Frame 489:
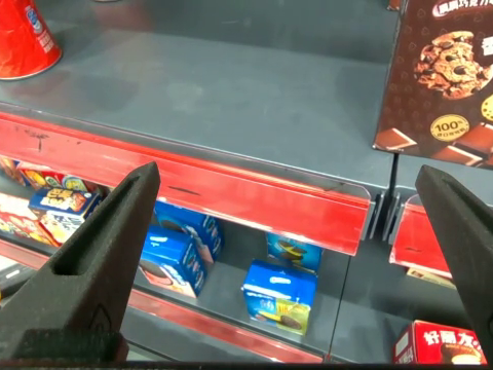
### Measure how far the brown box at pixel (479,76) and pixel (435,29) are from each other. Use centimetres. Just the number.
3.3

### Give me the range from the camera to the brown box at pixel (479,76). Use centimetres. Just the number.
15.5

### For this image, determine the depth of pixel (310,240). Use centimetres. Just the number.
22.1

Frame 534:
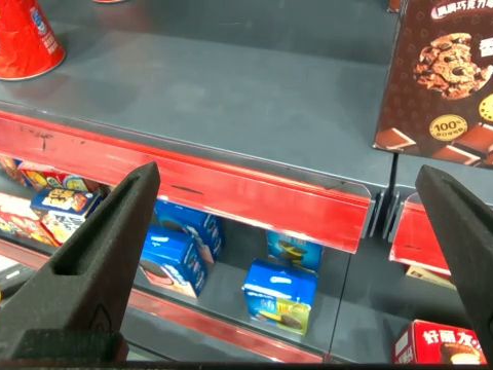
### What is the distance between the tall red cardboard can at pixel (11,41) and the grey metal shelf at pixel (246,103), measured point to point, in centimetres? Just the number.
20.8

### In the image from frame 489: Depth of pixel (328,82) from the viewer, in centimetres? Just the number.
26.2

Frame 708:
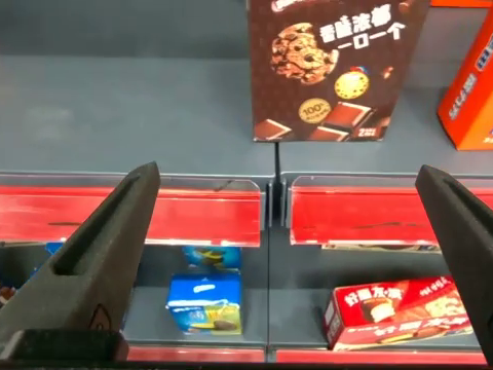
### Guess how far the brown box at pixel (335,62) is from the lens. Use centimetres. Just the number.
17.8

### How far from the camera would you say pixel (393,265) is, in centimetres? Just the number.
58.1

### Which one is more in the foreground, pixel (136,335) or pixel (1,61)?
pixel (1,61)

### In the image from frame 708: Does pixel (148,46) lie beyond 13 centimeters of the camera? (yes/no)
yes

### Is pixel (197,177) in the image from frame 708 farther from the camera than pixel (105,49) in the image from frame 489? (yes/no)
no

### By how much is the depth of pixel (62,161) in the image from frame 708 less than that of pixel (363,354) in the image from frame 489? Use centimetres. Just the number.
26.9

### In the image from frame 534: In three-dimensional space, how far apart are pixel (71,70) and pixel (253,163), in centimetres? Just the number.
21.1

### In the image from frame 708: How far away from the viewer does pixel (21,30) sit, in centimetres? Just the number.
33.4

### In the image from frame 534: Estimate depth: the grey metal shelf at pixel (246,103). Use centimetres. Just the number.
26.0

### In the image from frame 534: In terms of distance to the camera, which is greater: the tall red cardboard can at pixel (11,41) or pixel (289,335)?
pixel (289,335)

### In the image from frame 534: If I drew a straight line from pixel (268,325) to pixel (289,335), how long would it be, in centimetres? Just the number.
3.6

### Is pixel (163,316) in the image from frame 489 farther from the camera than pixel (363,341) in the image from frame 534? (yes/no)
yes

